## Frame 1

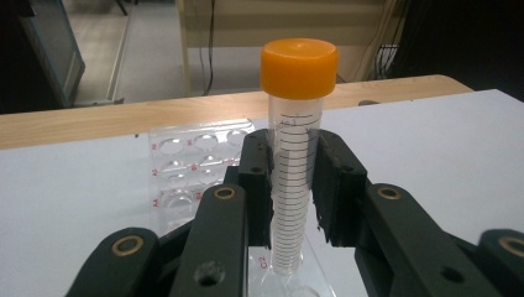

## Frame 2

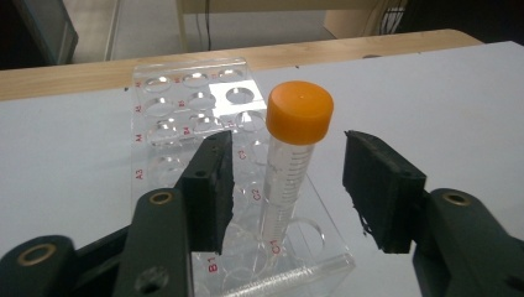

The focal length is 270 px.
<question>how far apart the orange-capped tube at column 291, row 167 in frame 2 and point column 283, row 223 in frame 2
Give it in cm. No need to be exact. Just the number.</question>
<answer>3</answer>
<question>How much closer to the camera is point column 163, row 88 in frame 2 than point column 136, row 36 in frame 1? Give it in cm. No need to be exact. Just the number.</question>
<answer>221</answer>
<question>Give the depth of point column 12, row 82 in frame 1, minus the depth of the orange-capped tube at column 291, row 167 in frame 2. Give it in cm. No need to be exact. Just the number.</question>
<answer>91</answer>
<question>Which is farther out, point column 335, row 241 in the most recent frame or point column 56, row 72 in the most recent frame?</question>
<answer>point column 56, row 72 in the most recent frame</answer>
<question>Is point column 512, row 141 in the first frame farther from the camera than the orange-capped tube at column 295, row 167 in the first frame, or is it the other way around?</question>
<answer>point column 512, row 141 in the first frame</answer>
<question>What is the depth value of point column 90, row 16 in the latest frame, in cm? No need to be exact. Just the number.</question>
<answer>206</answer>
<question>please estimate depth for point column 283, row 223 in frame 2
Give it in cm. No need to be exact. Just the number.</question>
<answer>11</answer>
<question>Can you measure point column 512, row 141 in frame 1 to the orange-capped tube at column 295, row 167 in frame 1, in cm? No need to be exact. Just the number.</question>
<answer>42</answer>
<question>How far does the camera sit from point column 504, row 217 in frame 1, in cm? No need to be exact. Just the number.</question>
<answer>26</answer>
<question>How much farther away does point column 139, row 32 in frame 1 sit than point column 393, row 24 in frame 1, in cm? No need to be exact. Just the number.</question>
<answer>91</answer>
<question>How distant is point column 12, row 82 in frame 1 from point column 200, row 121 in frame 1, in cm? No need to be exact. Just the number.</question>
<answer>108</answer>
